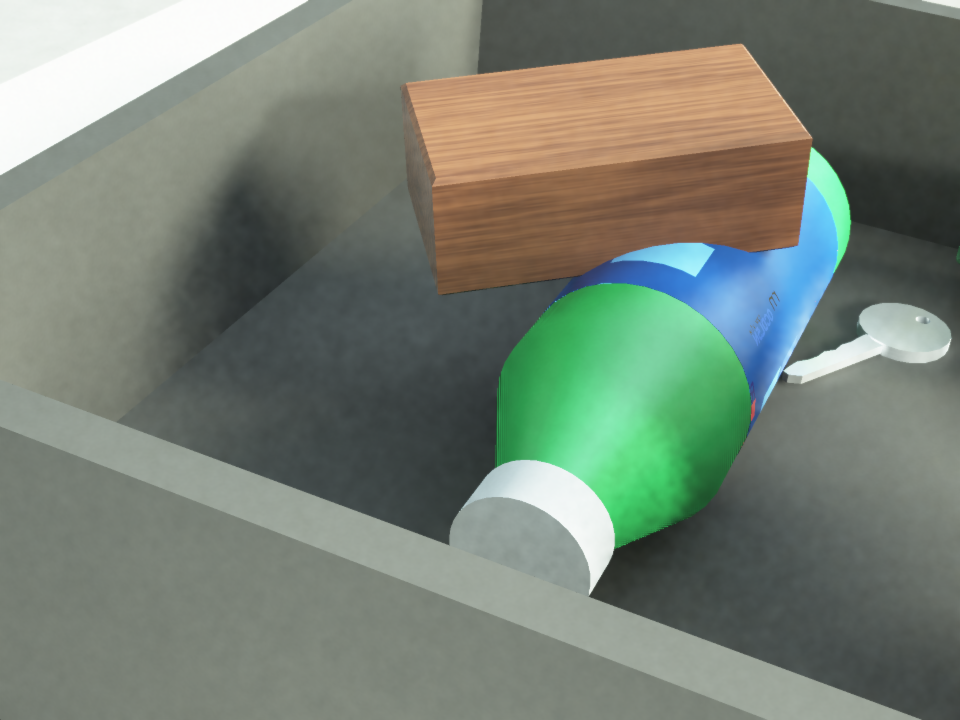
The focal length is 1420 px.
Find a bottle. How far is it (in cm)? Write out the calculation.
Location: (643, 393)
Edges: (551, 304), (758, 414)
Span in the image = √((758 - 551)² + (414 - 304)²) = 234 px
Physical span ≈ 5.2 cm
Distance from the camera = focal length · physical span / span in the image = 1420 · 5.2 / 234 = 31.6 cm
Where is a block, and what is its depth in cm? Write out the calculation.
Location: (600, 164)
Edges: (409, 190), (811, 143)
Span in the image = √((811 - 409)² + (190 - 143)²) = 405 px
Physical span ≈ 9.5 cm
Distance from the camera = focal length · physical span / span in the image = 1420 · 9.5 / 405 = 33.3 cm
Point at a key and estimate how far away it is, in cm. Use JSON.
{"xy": [883, 338], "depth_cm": 39.8}
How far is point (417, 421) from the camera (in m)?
0.357
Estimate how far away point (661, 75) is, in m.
0.341
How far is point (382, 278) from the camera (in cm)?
41.3
